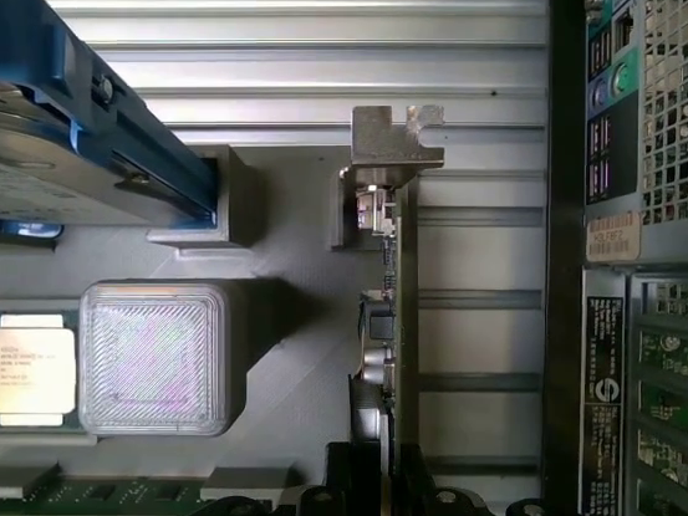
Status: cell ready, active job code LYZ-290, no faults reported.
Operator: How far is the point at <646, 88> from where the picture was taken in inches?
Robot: 6.9
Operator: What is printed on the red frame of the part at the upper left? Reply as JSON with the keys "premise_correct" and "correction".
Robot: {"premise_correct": false, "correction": "The frame of the part at the upper left is blue, not red, and no printing can be made out on it."}
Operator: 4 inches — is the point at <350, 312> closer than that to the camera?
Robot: Nope
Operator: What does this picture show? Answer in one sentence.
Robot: A black gripper holds a circuit card with a metal bracket above a grey work surface with computer parts on it, next to the back of a computer case.
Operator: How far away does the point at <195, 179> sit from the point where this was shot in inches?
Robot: 6.7
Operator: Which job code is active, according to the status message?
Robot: LYZ-290
